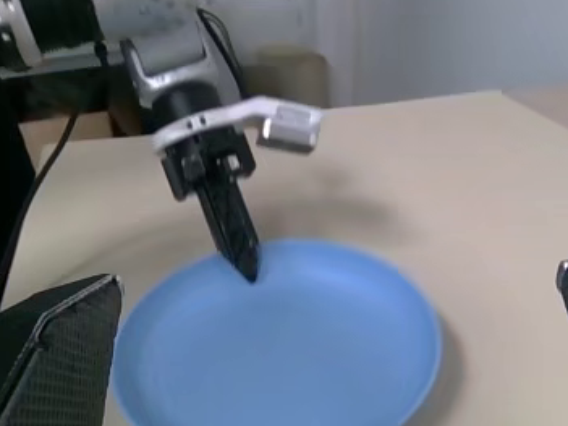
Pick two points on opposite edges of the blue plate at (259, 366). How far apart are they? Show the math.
Physical size ≈ 18.6 cm
Endpoints: (119, 400), (437, 324)
Size in pixels = sqrt((437 - 119)^2 + (400 - 324)^2) = 327 px
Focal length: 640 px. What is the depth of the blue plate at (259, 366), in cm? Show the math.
Distance from the camera = focal length * physical size / size in pixels = 640 * 18.6 / 327 = 36.4 cm
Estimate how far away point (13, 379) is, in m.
0.066
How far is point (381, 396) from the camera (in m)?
0.349
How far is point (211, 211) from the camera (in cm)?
44.5
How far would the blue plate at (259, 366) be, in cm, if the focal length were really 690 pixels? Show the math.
Distance from the camera = focal length * physical size / size in pixels = 690 * 18.6 / 327 = 39.2 cm
